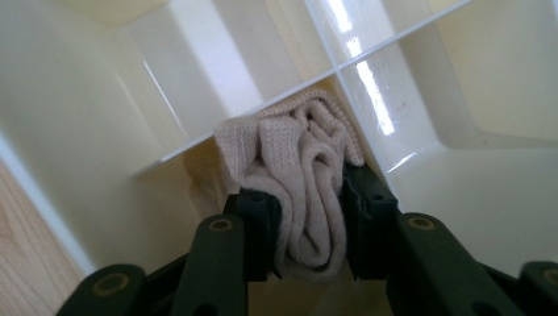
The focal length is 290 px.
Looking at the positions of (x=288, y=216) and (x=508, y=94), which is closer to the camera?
(x=288, y=216)

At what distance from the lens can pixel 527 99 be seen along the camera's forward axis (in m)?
0.10

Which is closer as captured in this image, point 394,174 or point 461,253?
point 461,253

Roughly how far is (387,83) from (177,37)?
0.09 m

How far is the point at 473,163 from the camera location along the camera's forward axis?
0.12 meters

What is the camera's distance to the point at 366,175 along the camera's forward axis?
8.5 cm

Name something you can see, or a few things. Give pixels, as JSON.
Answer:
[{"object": "bunched beige sock", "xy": [299, 171]}]

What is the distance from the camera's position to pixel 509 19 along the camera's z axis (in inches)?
3.63

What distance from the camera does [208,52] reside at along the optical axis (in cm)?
12.1

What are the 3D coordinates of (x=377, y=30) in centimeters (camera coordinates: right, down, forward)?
(4.3, -5.6, 12.5)

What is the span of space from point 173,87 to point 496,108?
5.27 inches

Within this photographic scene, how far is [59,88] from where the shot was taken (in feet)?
0.22

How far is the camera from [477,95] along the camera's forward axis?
121 millimetres

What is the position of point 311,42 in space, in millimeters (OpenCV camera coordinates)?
(14, -50, 123)

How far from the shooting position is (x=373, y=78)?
126mm

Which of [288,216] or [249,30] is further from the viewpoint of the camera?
[249,30]
